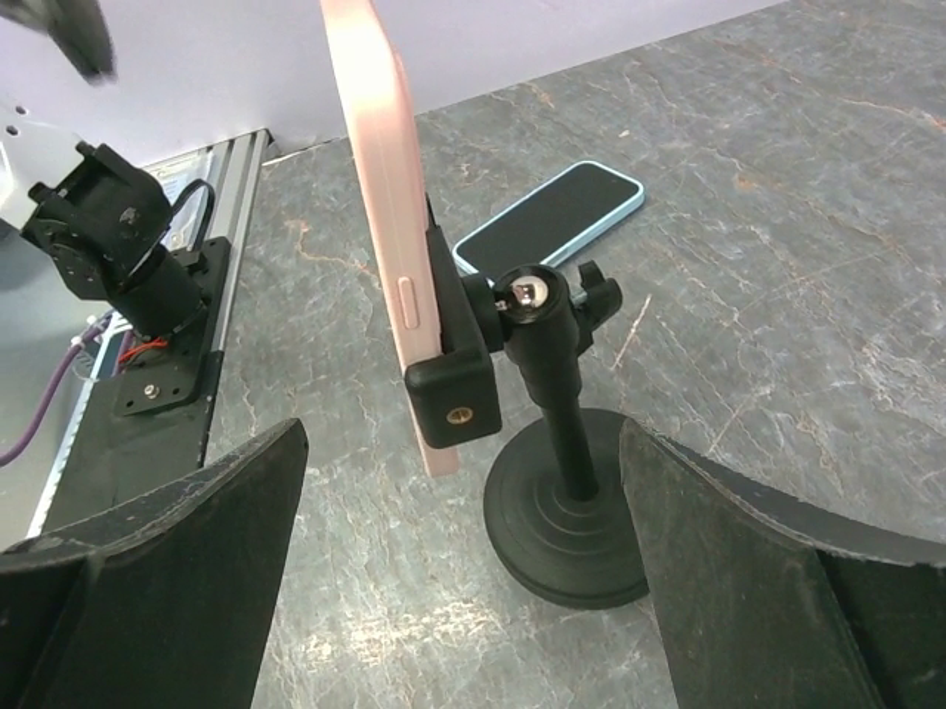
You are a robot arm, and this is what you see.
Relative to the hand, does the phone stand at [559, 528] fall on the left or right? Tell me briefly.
To grasp the phone stand at [559, 528], the jaws have to slide right.
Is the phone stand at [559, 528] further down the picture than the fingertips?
Yep.
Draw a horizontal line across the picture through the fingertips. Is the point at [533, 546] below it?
Yep.
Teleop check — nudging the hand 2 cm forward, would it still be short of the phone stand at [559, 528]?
yep
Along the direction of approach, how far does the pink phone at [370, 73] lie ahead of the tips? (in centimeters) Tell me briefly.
The approach depth from the fingertips to the pink phone at [370, 73] is about 3.5 cm.
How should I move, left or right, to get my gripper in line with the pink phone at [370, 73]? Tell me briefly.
To line up with the pink phone at [370, 73], the gripper must shift left.
